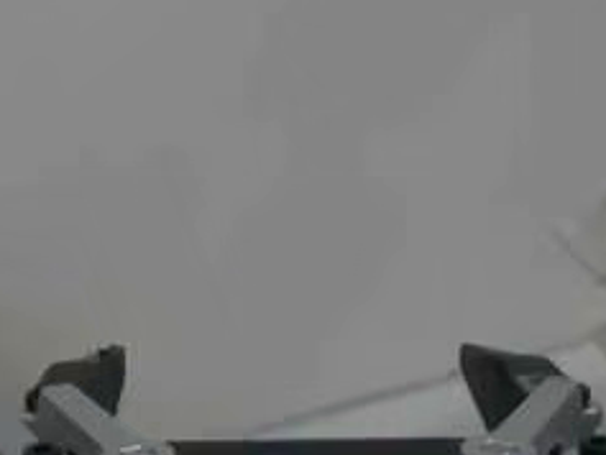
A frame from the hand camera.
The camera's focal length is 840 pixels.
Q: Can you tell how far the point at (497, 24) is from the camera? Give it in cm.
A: 64.5 cm
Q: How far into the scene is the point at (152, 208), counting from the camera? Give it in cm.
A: 67.6 cm
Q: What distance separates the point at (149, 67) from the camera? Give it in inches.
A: 25.5 in
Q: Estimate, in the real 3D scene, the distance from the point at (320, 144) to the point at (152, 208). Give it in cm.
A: 14.5 cm
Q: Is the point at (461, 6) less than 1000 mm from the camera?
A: Yes
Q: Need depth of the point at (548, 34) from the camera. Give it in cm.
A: 64.7 cm
